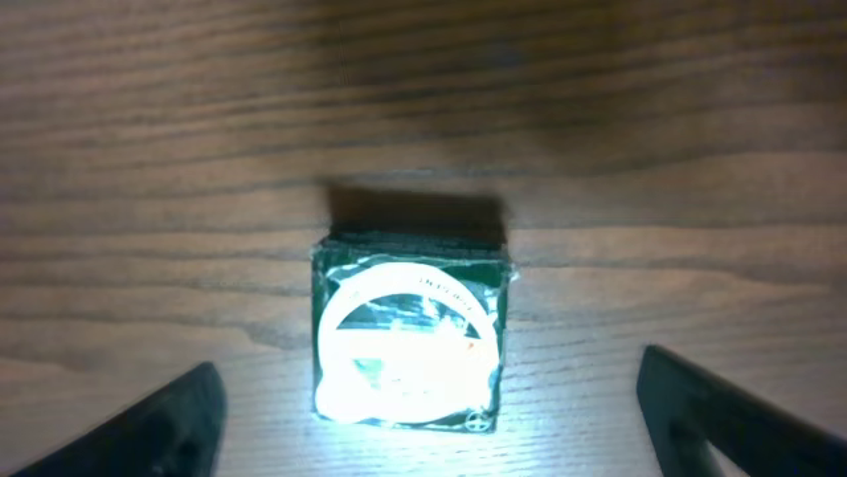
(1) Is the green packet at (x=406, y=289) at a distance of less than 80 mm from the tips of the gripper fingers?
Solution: Yes
